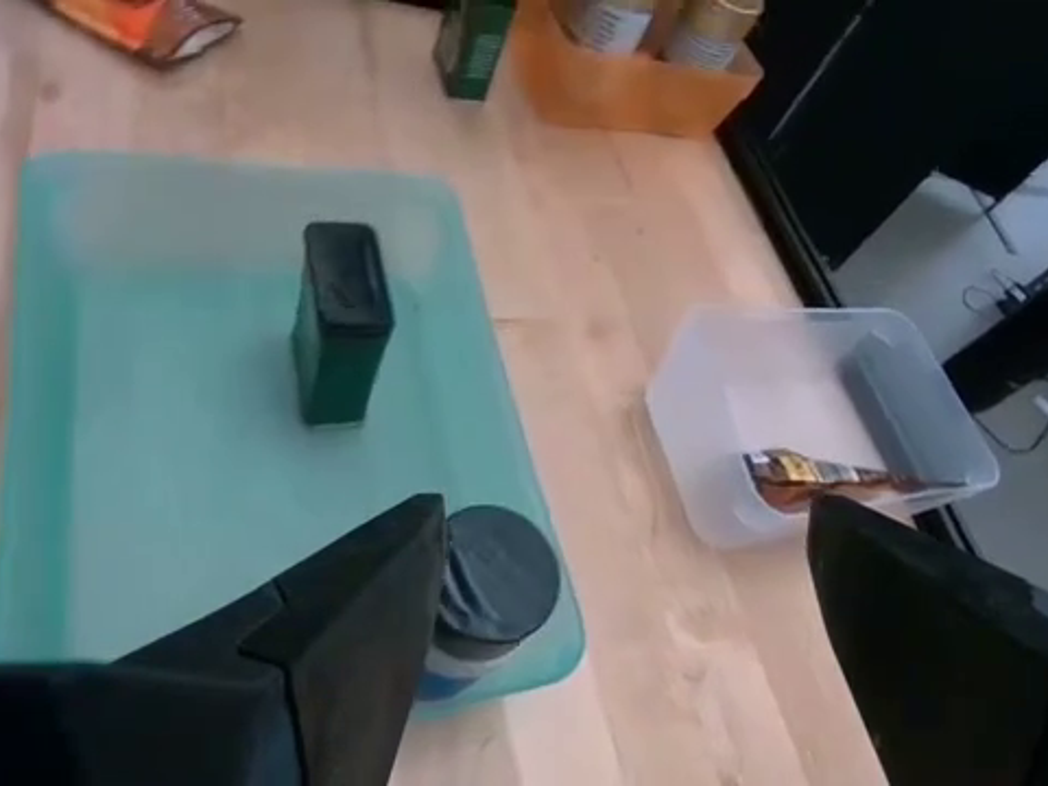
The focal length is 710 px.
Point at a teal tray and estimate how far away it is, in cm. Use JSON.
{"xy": [162, 470], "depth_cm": 30.5}
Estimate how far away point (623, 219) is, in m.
0.513
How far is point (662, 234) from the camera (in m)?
0.519
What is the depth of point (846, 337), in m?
0.460
